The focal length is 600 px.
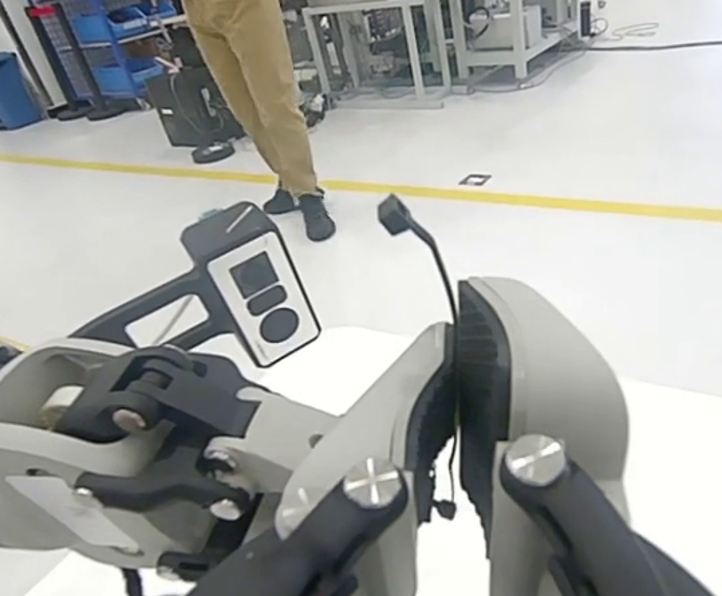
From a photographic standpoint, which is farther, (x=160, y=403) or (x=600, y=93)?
(x=600, y=93)

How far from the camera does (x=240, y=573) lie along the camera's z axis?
7.6cm

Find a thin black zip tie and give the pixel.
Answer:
[394,217]

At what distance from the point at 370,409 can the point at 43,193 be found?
414.4 cm

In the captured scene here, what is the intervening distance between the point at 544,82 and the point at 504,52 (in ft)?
1.058

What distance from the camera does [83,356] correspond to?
0.190 meters

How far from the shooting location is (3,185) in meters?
4.111

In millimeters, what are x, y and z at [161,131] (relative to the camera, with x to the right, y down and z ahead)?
(-1346, -1159, 4509)

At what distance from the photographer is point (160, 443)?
0.165 metres

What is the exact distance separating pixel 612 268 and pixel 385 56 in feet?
9.530

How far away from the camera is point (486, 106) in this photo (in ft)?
11.780

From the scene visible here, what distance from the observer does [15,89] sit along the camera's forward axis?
5224 mm

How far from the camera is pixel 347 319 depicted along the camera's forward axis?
6.543 feet

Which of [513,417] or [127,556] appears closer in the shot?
[513,417]

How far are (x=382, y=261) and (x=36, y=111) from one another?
4.275m

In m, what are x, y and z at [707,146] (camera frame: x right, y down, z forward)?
(1.575, -0.682, 2.486)

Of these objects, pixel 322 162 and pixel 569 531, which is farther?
pixel 322 162

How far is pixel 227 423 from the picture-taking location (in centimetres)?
16.0
